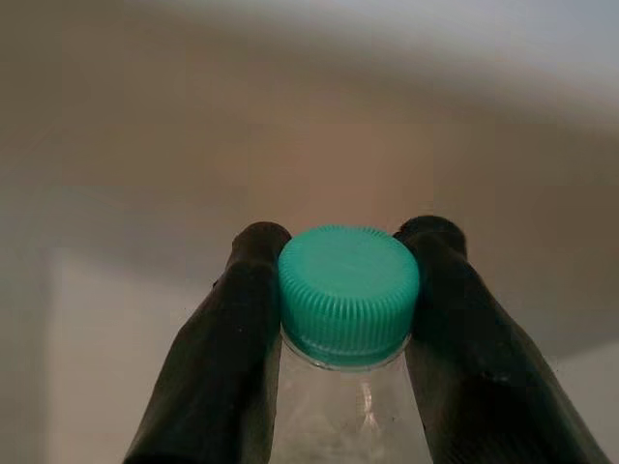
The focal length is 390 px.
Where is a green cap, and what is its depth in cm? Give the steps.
Position in the image: (349, 279)
Edges: (281, 295), (416, 295)
Size in the image = 416 - 281 = 135 px
Actual size ~ 2.6 cm
Distance = focal length * actual size / size in the image = 390 * 2.6 / 135 = 7.5 cm
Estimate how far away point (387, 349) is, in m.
0.076
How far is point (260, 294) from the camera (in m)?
0.069
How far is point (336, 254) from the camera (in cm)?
8.1
